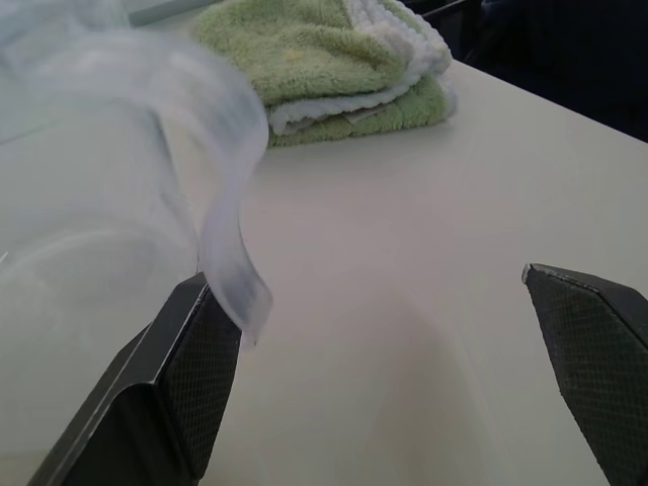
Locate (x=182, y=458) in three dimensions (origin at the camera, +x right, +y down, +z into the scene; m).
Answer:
(-0.022, 0.035, 0.063)

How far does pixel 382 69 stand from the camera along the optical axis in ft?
0.68

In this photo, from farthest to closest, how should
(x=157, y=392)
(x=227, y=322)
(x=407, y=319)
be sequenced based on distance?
(x=407, y=319) > (x=227, y=322) > (x=157, y=392)

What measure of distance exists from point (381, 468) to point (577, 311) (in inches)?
2.27

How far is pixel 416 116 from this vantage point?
0.22 meters

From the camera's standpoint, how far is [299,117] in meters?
0.20

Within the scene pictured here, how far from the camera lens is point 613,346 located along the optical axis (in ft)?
0.22

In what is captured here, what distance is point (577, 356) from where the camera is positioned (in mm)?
75

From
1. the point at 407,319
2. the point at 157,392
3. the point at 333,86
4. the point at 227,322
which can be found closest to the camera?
the point at 157,392

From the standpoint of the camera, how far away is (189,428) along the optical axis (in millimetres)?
63

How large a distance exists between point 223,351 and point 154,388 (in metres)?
0.02

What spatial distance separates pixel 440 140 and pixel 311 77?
0.263ft

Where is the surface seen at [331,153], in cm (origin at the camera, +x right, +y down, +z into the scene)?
(0.6, -4.7, 21.2)

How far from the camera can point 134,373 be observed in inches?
2.26

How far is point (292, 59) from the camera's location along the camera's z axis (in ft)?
0.71

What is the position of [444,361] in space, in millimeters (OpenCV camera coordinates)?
(39, 37, 123)

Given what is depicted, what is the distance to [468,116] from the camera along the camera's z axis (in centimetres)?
24.2

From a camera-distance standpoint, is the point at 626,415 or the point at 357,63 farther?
the point at 357,63

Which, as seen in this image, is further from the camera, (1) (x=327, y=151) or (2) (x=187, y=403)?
(1) (x=327, y=151)

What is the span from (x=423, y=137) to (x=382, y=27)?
0.205 ft

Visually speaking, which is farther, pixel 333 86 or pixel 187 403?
pixel 333 86

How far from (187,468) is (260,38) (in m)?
0.24

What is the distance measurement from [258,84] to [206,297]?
15.8cm
